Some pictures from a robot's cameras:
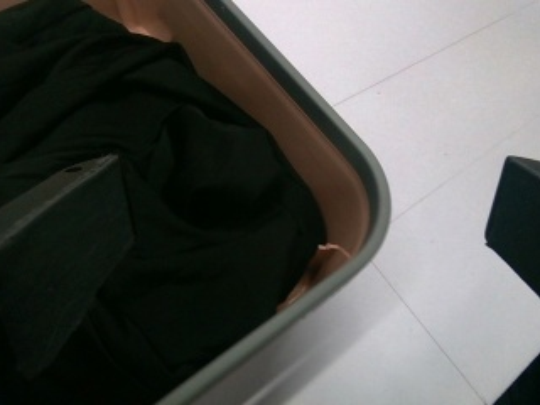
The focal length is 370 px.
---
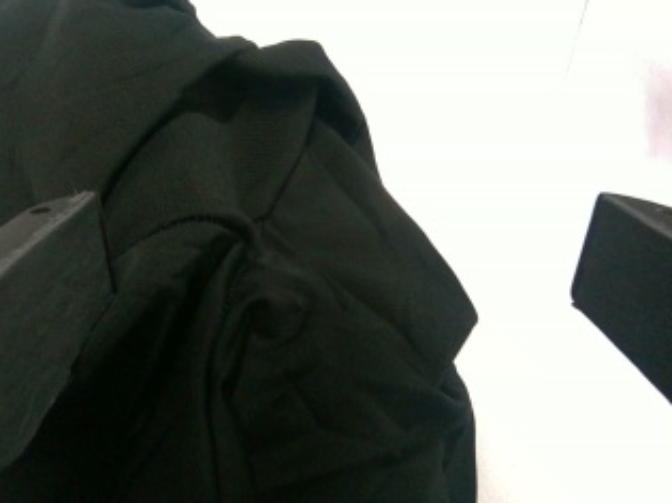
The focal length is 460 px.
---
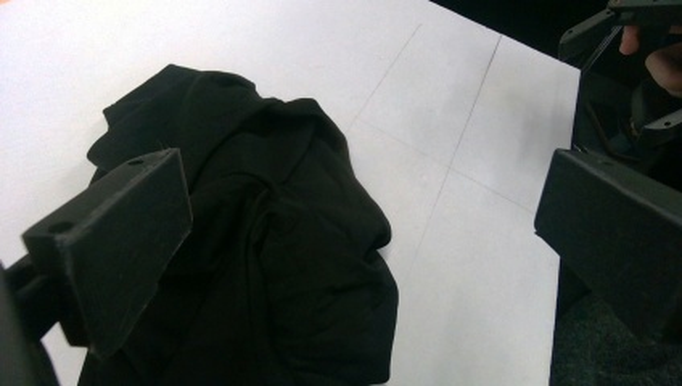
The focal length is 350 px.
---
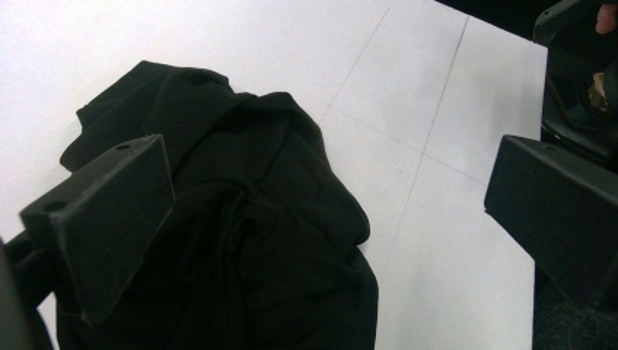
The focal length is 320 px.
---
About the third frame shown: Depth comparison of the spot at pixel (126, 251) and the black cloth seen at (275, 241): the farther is the black cloth seen at (275, 241).
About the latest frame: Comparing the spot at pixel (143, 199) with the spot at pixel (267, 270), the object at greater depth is the spot at pixel (267, 270).
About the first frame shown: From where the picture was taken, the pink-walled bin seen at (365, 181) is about 0.144m away.
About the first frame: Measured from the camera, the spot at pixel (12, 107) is 0.202m away.
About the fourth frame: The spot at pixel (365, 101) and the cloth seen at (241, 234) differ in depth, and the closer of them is the cloth seen at (241, 234).
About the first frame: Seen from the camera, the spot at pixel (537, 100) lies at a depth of 0.286m.
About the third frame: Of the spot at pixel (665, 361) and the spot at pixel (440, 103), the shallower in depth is the spot at pixel (665, 361).
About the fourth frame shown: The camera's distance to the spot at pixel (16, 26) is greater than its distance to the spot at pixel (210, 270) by 0.117m.
